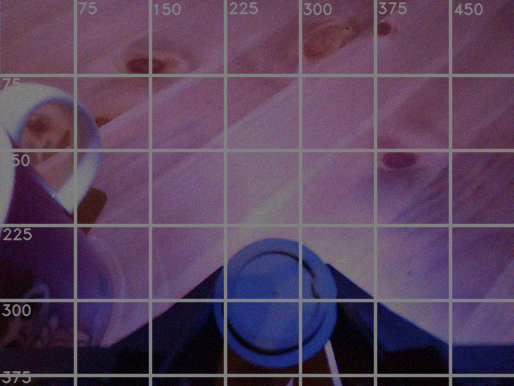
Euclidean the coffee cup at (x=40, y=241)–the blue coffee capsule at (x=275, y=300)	6.2 centimetres.
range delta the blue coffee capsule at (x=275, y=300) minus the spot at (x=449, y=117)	-10.0 centimetres.
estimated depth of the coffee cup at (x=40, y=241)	9.1 centimetres.
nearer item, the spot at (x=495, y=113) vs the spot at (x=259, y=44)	The spot at (x=495, y=113).
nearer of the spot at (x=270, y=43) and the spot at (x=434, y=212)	The spot at (x=434, y=212).
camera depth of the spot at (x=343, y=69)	21.6 centimetres.
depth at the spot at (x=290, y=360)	8.9 centimetres.
